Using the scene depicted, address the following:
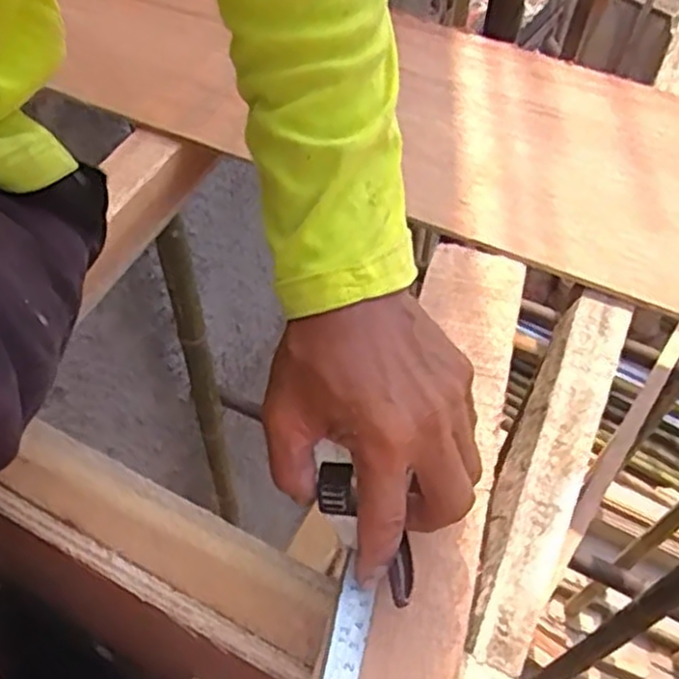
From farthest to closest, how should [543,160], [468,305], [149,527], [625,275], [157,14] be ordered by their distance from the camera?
[157,14], [543,160], [625,275], [468,305], [149,527]

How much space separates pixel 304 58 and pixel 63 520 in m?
0.29

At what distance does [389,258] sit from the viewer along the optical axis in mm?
355

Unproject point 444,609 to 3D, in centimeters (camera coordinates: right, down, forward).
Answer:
(5.2, 13.3, 36.8)

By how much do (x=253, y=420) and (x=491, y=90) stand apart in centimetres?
148.2

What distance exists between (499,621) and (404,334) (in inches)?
7.12

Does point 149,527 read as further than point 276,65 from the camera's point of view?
Yes

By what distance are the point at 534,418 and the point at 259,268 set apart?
183.1 cm

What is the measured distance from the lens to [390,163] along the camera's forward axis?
0.36m

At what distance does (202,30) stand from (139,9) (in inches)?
2.46

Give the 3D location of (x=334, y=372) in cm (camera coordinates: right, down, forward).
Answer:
(-0.2, 1.5, 33.1)

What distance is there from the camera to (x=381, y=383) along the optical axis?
329mm

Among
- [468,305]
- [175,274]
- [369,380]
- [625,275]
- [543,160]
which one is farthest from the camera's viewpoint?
[175,274]

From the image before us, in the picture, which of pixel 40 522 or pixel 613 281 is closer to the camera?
pixel 40 522

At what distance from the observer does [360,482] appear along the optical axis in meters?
0.33

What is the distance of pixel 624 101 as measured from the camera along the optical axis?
68.6 cm

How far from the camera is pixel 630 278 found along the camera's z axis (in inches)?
21.86

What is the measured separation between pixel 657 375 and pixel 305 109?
6.771ft

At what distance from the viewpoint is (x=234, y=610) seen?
1.342 ft

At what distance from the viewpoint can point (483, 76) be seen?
700 millimetres

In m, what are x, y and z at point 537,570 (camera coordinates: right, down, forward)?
(0.114, 0.132, 0.427)

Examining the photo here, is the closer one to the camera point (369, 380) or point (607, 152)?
point (369, 380)

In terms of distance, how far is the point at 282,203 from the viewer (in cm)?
35.0
